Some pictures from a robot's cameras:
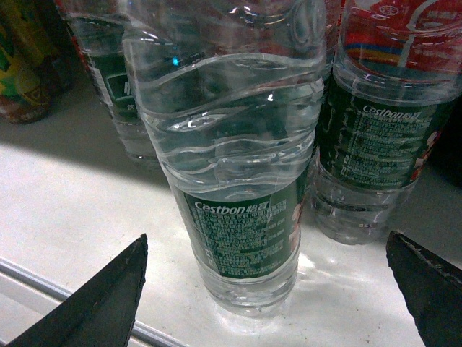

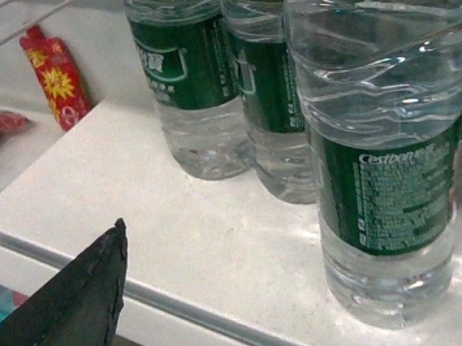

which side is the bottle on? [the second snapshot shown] right
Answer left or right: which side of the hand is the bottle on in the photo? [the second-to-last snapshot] right
